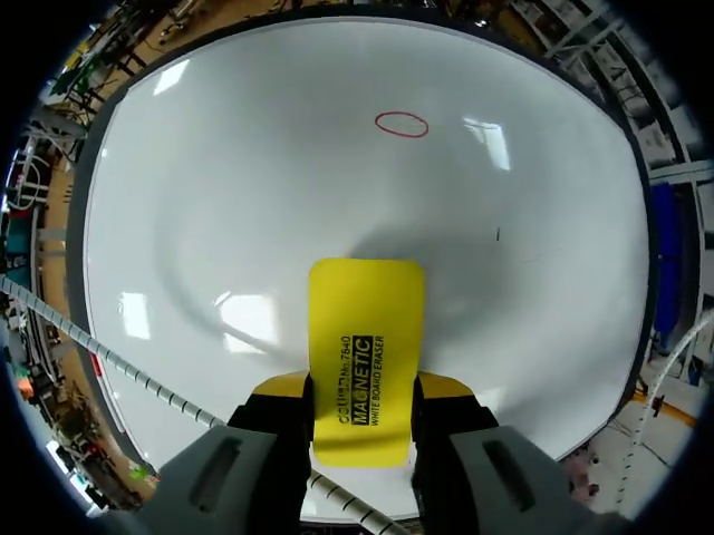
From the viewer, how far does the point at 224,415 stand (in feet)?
0.491

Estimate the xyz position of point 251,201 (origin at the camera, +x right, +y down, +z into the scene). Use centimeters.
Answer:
(-7.6, -4.9, 14.2)

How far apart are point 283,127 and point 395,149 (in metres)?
0.082

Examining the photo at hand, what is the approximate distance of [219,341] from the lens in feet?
0.480

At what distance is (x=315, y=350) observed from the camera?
0.088 m

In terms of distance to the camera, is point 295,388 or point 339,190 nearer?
point 295,388

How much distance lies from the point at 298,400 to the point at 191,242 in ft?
0.470

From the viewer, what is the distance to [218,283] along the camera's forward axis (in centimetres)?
14.4

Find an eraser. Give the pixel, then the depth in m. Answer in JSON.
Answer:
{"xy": [367, 362], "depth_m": 0.088}

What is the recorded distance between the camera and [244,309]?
146 mm

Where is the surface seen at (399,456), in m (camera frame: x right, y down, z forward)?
(0.017, 0.086, 0.085)

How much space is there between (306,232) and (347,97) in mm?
109

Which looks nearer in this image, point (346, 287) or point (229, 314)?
point (346, 287)

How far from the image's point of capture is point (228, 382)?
0.487ft

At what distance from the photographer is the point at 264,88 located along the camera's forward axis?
0.447 ft

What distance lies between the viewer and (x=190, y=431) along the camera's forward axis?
0.149 metres

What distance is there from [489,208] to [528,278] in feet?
0.216
